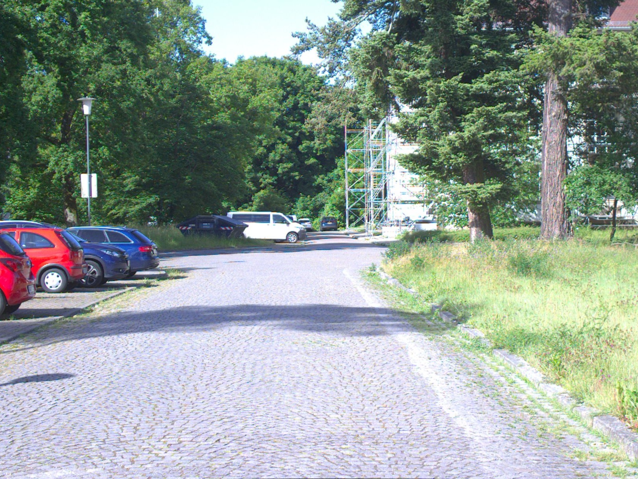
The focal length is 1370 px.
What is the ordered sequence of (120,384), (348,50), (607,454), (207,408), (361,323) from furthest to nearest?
(348,50)
(361,323)
(120,384)
(207,408)
(607,454)

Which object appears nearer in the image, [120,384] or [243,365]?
[120,384]

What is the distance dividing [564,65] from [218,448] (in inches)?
1294

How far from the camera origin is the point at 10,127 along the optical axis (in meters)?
52.1

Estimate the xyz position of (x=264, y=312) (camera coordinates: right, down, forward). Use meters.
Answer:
(-0.87, 1.16, 21.83)

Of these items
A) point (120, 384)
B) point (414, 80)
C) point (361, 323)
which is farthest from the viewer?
point (414, 80)

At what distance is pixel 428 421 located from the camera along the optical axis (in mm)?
10639

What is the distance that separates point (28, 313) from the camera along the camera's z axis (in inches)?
936

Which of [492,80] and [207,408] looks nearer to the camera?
[207,408]

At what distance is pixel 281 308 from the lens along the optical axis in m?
22.9

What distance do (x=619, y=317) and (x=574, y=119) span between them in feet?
85.8

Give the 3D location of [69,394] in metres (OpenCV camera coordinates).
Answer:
(-2.24, 1.37, 12.25)

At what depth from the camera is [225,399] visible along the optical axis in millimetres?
11623

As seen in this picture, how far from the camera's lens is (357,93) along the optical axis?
47674 millimetres

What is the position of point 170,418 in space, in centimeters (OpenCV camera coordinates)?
(-113, 136, 1047)

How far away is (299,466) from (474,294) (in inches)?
581

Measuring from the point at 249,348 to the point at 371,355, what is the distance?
1790 millimetres

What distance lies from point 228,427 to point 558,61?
32077mm

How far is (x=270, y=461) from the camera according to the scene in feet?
28.7

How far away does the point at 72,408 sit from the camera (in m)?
11.3

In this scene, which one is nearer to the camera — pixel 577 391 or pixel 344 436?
pixel 344 436

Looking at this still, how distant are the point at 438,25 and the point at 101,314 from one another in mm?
29928

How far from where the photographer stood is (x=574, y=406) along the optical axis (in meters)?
11.1
